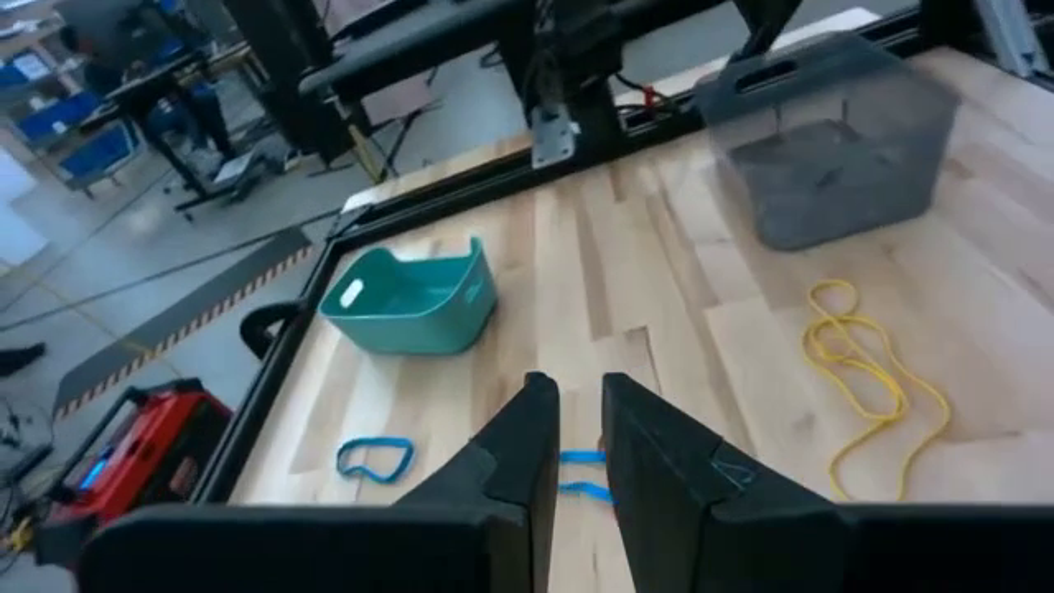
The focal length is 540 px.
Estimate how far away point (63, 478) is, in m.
1.349
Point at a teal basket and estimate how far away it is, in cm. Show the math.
Location: (422, 290)
Edges: (320, 310), (495, 292)
Size in pixels = sqrt((495 - 320)^2 + (310 - 292)^2) = 176 px
True size: about 16.4 cm
Distance from the camera = focal length * true size / size in pixels = 540 * 16.4 / 176 = 50.3 cm
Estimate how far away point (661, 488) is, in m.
0.071
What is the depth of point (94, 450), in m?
1.510
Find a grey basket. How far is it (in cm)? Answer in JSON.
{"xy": [829, 117], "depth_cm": 51.3}
